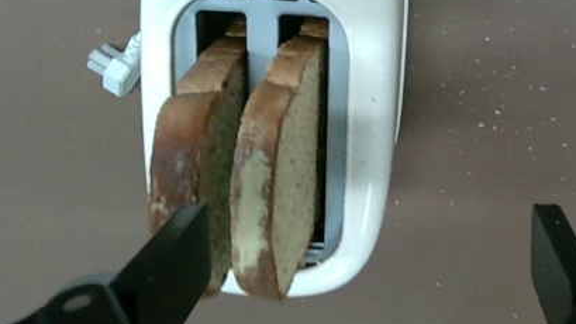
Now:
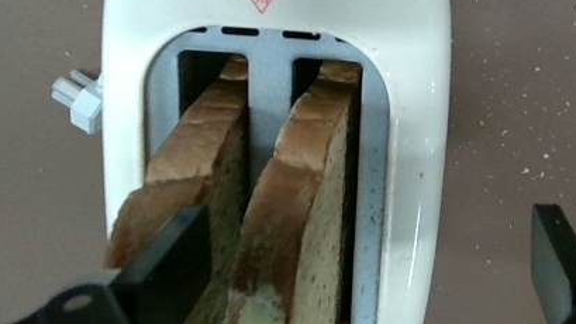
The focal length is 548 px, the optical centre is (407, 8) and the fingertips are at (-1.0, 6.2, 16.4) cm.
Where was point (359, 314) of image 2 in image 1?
[331, 216]
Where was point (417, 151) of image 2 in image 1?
[371, 80]
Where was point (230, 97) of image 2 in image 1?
[233, 45]
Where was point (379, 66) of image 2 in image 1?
[341, 19]
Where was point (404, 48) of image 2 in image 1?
[361, 7]
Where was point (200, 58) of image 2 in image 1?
[211, 18]
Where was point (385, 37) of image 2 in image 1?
out of view
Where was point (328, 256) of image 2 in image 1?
[305, 155]
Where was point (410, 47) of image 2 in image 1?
[363, 4]
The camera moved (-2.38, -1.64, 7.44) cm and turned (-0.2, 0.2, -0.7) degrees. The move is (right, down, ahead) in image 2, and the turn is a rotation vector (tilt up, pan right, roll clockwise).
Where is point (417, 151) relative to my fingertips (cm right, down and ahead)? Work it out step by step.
In image 1: (371, 80)
Lens distortion: small
Without the rotation = (371, 80) rotated by (0.2, -0.2, 0.7) degrees = (368, 78)
Parallax in y = 78 - 151 = -73 px
Pixels from centre = 78 - 8 = 70 px
Depth = (focal length * move down - pixels from centre * move ahead) / parallax = (548 * (-1.64) - 70 * 7.44) / (-73) = (-898.72 - 520.8) / (-73) = -1419.52 / (-73) = 19.4 cm
Right of the camera = (x - centre x) * depth / focal length = (417 - 407) * 19.4 / 548 = 0.4 cm
Down from the camera = (y - centre y) * depth / focal length = (151 - 8) * 19.4 / 548 = 5.1 cm
Offset = (right, down, depth) - fingertips = (0.4, 5.1, 19.4) - (-1.0, 6.2, 16.4) = (1.4, -1.1, 3.0) cm
Would the fingertips close on that exact spot? no
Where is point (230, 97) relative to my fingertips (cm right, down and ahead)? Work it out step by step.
In image 1: (233, 45)
Lens distortion: small
Without the rotation = (233, 45) rotated by (0.2, -0.2, 0.7) degrees = (231, 41)
Parallax in y = 41 - 97 = -56 px
Pixels from centre = 41 - 8 = 33 px
Depth = (focal length * move down - pixels from centre * move ahead) / parallax = (548 * (-1.64) - 33 * 7.44) / (-56) = (-898.72 - 245.52) / (-56) = -1144.24 / (-56) = 20.4 cm
Right of the camera = (x - centre x) * depth / focal length = (230 - 407) * 20.4 / 548 = -6.6 cm
Down from the camera = (y - centre y) * depth / focal length = (97 - 8) * 20.4 / 548 = 3.3 cm
Offset = (right, down, depth) - fingertips = (-6.6, 3.3, 20.4) - (-1.0, 6.2, 16.4) = (-5.6, -2.9, 4.0) cm
Would the fingertips close on that exact spot? no
